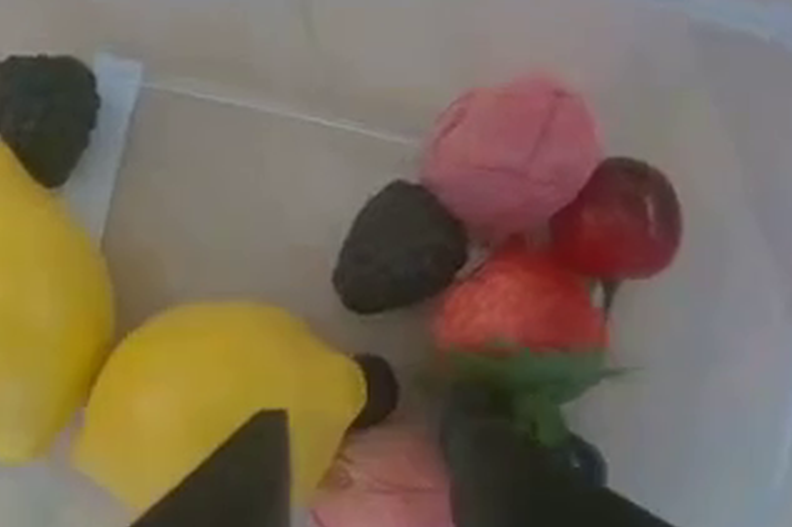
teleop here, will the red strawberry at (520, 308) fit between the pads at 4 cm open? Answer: yes
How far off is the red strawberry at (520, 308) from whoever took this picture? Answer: about 13.4 cm
